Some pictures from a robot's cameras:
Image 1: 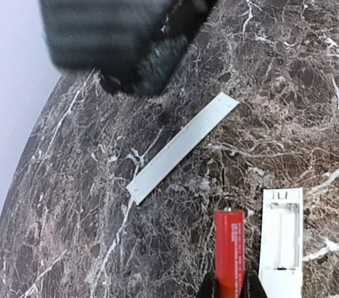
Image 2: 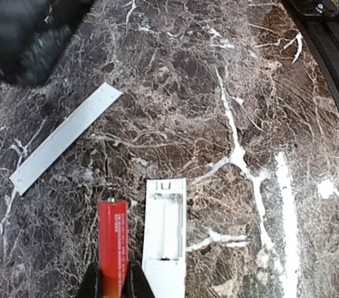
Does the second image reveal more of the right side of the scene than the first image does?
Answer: Yes.
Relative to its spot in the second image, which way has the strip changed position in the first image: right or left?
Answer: Right.
